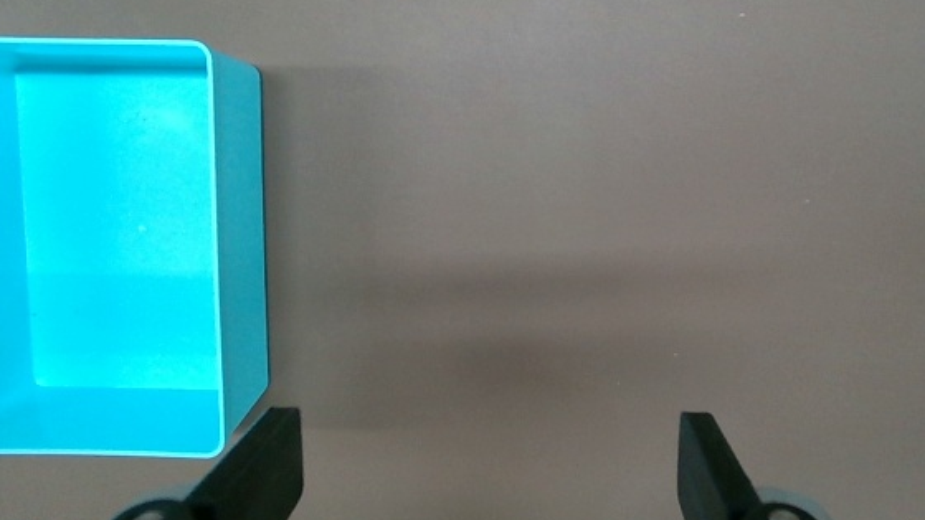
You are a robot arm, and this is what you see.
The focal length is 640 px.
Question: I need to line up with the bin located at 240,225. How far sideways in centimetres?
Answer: It's 23.1 centimeters to the left.

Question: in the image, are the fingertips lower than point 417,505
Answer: No.

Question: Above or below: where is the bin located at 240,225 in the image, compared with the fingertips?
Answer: The bin located at 240,225 appears above the fingertips in the image.

